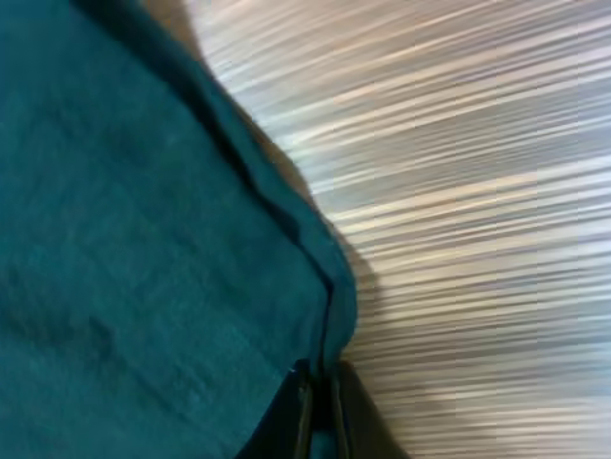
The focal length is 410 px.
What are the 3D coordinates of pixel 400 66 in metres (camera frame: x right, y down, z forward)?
(0.019, -0.032, 0.081)

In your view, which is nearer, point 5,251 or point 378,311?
point 378,311

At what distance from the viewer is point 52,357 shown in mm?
118

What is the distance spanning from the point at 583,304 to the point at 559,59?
0.048 m

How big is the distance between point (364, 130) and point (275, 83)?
0.071 ft

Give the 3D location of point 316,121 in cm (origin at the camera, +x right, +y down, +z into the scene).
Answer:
(0.2, -2.3, 8.7)

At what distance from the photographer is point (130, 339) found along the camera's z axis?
0.359 feet

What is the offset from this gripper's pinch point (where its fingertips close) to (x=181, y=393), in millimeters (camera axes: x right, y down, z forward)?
(-37, 8, 13)

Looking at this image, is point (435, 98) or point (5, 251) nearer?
point (435, 98)

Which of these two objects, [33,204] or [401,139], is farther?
[33,204]

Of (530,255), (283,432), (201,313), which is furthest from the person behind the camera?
(201,313)

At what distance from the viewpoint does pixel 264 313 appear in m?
0.097

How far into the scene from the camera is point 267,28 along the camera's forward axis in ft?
0.282

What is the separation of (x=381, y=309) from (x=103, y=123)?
7.7 cm

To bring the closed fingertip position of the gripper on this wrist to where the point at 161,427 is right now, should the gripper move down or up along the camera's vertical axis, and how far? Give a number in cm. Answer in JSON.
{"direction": "down", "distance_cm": 1.9}

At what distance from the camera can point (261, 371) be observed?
0.100m

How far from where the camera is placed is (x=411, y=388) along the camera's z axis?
0.307 ft

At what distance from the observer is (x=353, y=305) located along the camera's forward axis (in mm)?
92

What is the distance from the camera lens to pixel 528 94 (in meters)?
0.075

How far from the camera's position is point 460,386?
3.56 inches

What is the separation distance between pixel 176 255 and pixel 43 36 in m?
0.058

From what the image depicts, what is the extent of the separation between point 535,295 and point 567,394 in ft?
0.077

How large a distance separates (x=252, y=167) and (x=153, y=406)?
0.229 ft

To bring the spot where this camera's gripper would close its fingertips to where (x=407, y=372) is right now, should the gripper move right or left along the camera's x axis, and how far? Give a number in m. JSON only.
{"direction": "right", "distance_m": 0.018}

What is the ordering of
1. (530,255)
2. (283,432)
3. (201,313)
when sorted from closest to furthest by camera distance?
(283,432) < (530,255) < (201,313)

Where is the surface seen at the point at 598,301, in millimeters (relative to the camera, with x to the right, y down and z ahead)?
(59, 15, 79)

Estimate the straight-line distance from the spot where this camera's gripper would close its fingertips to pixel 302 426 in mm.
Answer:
32
